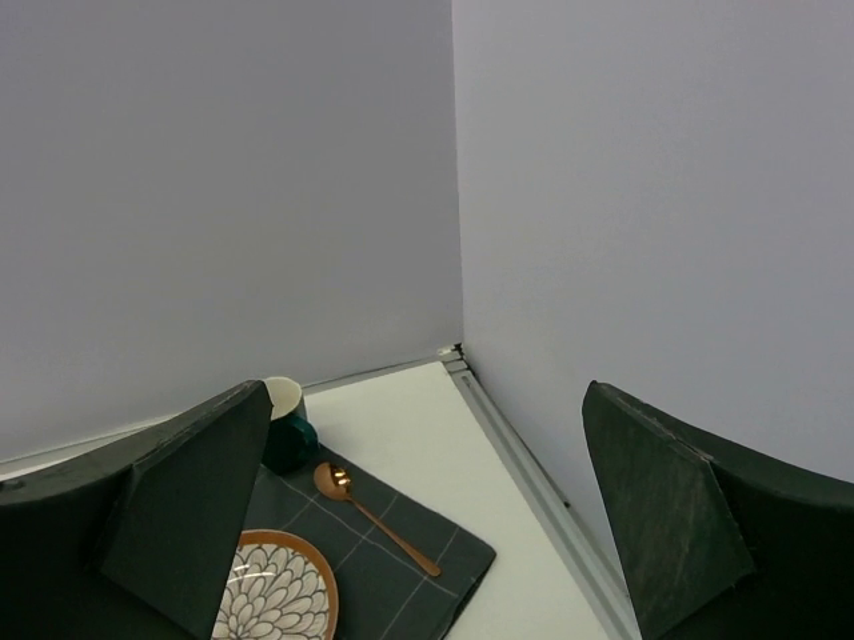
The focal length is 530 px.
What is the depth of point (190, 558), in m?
0.10
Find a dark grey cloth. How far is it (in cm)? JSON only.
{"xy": [392, 600], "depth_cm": 53.3}
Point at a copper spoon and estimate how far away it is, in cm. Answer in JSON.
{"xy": [334, 483], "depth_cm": 65.5}
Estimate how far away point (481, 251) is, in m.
0.75
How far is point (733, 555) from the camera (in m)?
0.07
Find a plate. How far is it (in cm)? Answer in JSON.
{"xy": [280, 594], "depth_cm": 54.3}
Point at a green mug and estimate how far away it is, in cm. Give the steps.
Pixel: (291, 446)
Endpoints: (289, 470), (292, 381)
Apparent span = √((292 - 289)² + (470 - 381)²) = 89 px
Real span ≈ 11.7 cm
Depth = focal length · real span / apparent span = 530 · 11.7 / 89 = 69.7 cm
